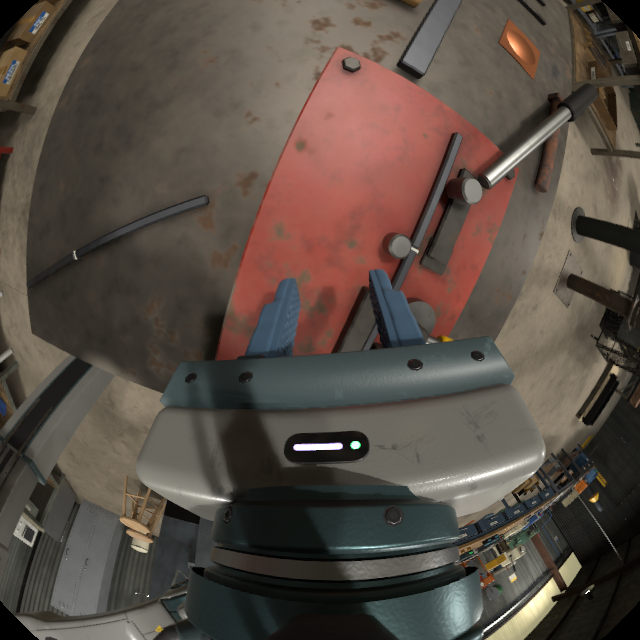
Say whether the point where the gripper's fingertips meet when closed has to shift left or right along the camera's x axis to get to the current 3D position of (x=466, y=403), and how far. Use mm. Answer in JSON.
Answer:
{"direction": "right", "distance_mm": 28}

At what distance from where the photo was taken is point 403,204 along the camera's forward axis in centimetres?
20.8

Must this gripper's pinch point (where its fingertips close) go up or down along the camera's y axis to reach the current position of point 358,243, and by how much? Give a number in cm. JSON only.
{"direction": "up", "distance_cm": 4.7}

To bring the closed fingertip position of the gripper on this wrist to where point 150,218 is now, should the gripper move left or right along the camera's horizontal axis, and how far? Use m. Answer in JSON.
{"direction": "left", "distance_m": 0.172}

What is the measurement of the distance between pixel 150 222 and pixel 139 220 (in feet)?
0.044

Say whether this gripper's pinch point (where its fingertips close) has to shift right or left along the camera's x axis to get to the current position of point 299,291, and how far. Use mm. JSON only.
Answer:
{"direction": "left", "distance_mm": 27}

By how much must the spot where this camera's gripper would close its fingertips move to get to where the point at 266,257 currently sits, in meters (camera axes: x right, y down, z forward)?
(-0.054, -0.033, 0.049)

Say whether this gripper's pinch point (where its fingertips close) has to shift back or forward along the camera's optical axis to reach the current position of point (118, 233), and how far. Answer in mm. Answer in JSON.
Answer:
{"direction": "forward", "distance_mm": 32}

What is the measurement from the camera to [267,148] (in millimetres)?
197

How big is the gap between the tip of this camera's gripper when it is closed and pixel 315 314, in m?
0.080

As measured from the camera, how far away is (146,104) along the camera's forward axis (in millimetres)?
151

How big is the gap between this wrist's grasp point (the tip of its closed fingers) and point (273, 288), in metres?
0.080

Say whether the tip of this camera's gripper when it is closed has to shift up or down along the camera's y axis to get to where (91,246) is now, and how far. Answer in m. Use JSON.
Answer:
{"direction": "up", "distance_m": 0.059}

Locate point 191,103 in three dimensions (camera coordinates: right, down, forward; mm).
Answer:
(-124, -209, 163)

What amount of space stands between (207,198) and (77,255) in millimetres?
174

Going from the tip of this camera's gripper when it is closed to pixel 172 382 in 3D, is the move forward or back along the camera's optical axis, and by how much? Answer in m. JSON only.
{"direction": "back", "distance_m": 0.086}

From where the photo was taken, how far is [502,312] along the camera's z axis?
312 millimetres

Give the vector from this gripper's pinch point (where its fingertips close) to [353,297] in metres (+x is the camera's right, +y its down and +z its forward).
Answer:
(0.023, 0.000, 0.076)

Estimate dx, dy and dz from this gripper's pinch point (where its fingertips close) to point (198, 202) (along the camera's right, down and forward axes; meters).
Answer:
(-0.120, -0.087, 0.037)
